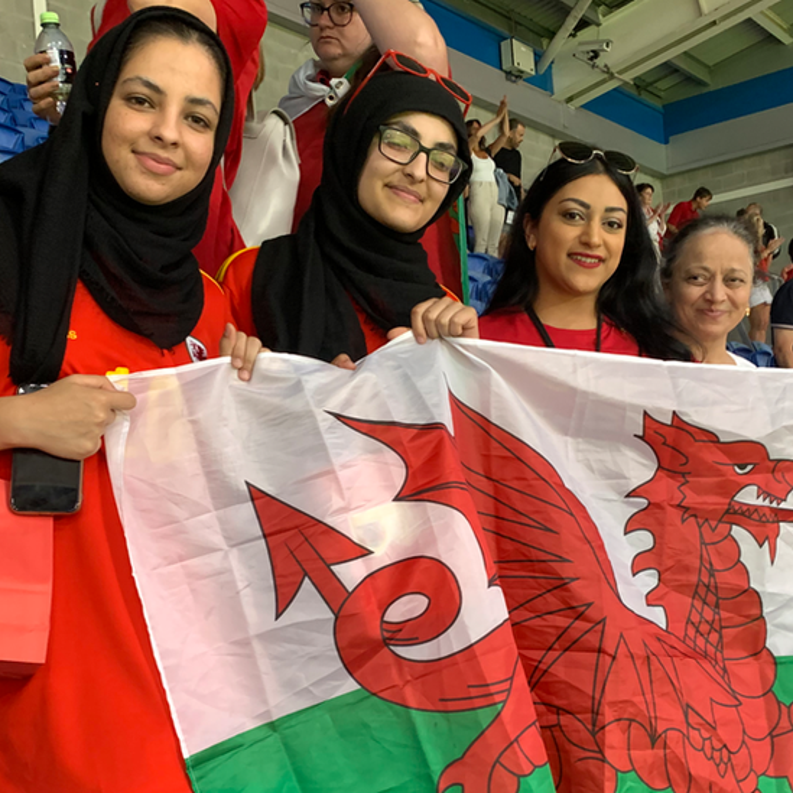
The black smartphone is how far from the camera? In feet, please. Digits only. 4.0
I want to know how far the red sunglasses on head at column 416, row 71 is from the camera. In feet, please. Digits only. 5.6
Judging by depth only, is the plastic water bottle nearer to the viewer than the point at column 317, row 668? no
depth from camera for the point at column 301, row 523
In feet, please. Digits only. 4.4
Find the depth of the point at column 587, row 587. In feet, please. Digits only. 4.8
